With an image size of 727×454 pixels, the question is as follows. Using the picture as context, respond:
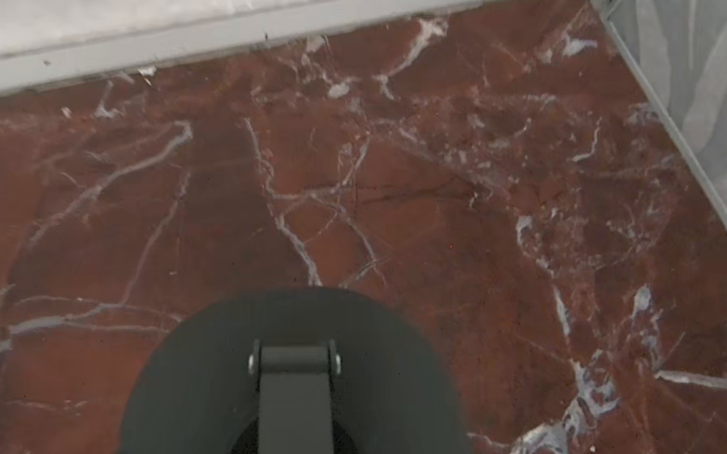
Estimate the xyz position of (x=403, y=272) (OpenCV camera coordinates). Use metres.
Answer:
(0.017, 0.019, 0.267)

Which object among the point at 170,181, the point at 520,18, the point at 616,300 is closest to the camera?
the point at 170,181

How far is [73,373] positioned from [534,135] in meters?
0.253

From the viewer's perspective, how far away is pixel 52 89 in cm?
25.9

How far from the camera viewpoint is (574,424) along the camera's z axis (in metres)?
0.261

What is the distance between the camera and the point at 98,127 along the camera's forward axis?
0.845 feet

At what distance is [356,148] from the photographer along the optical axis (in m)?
0.283

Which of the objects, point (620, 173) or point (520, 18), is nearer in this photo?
point (620, 173)

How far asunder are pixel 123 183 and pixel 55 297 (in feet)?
0.188

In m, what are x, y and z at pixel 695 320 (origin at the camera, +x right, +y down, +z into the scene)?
(0.157, 0.040, 0.291)

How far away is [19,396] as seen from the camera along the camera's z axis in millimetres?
215

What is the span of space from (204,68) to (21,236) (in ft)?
0.391

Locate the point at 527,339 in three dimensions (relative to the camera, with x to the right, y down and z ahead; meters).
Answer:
(0.073, 0.047, 0.270)

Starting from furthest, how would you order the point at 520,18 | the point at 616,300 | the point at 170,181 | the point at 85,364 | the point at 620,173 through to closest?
1. the point at 520,18
2. the point at 620,173
3. the point at 616,300
4. the point at 170,181
5. the point at 85,364

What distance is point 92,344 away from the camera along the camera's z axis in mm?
227

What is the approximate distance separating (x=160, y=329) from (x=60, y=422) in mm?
50

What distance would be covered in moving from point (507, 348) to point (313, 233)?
10.2 centimetres

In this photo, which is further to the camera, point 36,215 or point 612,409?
point 612,409

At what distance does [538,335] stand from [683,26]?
0.752 feet

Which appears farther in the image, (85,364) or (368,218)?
(368,218)

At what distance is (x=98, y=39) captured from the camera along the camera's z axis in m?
0.282

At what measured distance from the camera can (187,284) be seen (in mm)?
243

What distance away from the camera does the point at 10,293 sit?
0.225m
